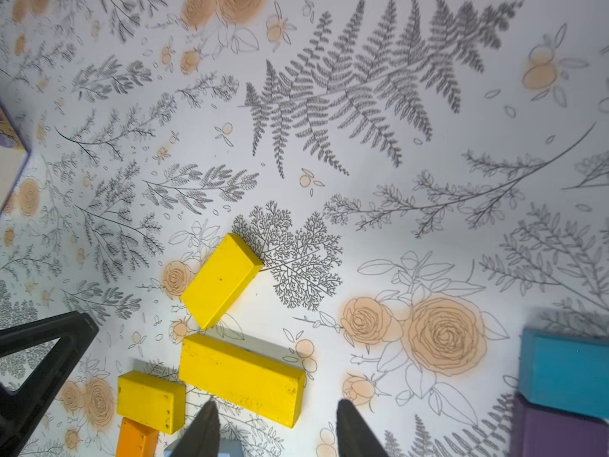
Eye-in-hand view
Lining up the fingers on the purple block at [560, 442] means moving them 124mm right and 35mm down.
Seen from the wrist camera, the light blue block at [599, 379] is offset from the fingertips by 135mm right.
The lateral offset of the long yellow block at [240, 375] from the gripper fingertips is 22mm left.
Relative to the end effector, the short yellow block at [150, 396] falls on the left.
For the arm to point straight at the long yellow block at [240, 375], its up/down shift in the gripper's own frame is 60mm down.
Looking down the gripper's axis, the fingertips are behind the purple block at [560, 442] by 14mm.
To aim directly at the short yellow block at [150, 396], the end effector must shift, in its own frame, down.
